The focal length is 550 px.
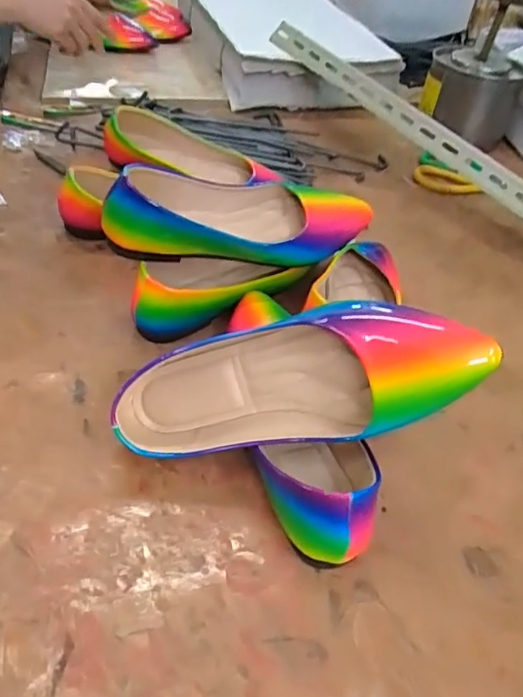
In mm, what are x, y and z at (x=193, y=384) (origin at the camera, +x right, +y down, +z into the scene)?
(-49, 26, 401)

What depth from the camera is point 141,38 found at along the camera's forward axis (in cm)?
101.0

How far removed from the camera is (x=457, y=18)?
1.204 metres

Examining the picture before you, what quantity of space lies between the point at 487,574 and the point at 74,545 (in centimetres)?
27.3

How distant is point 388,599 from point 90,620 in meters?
0.182

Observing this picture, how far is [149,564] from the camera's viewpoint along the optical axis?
0.356 meters

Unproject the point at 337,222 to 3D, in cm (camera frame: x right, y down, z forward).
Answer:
(7.2, -12.0, 52.3)

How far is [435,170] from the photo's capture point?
751 mm

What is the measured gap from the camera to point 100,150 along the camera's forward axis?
2.367 ft

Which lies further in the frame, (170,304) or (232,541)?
(170,304)

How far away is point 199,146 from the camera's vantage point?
27.33 inches

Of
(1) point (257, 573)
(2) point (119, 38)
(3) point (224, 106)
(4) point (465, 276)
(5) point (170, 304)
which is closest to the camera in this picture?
(1) point (257, 573)

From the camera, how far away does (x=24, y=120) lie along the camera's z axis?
2.450 feet

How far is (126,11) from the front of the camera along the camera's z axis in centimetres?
109.4

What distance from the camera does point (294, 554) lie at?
1.208 ft

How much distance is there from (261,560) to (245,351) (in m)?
0.140

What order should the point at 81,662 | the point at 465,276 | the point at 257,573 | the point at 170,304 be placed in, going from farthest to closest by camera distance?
1. the point at 465,276
2. the point at 170,304
3. the point at 257,573
4. the point at 81,662

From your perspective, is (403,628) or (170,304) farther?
(170,304)

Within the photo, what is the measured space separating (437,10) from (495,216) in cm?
74.5

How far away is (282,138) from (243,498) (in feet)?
1.822

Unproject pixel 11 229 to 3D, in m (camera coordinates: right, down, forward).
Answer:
(-0.269, -0.128, 0.595)
